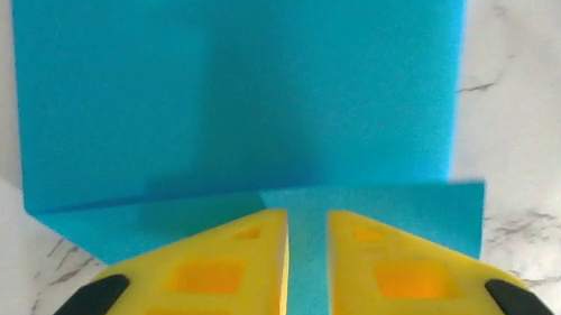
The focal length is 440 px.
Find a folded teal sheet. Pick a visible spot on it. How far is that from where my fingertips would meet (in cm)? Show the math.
Where the fingertips would meet: at (308, 233), depth ≈ 9.5 cm
Folded teal sheet: at (238, 20), depth ≈ 9.0 cm
Ahead = object depth − fingertip depth = 9.0 − 9.5 = -0.5 cm
Right of the fingertips ≈ -1.4 cm
Down from the fingertips ≈ -4.5 cm
Total distance = √(ahead² + right² + down²) = √((-0.5)² + (-1.4)² + (-4.5)²) = 4.7 cm
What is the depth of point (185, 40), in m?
0.086
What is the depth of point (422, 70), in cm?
11.4
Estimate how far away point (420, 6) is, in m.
0.110
